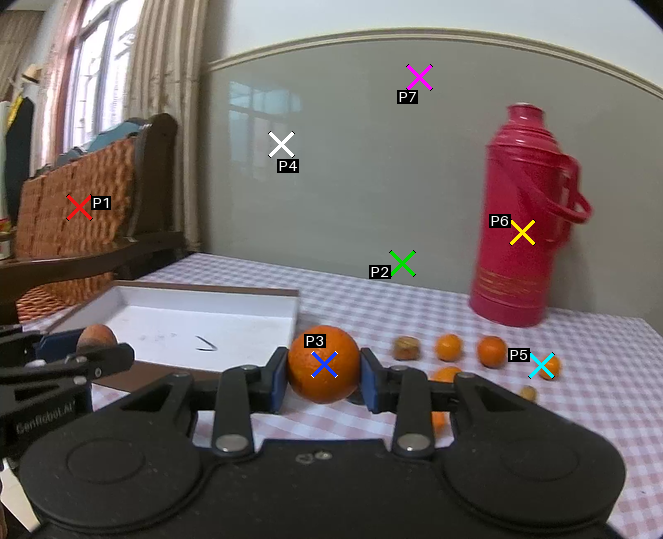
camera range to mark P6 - 39.6 cm
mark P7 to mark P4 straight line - 35.1 cm
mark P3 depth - 11.9 cm
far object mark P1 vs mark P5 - mark P1
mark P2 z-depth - 64.0 cm
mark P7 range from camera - 50.7 cm
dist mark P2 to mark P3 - 55.1 cm
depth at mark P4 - 67.1 cm
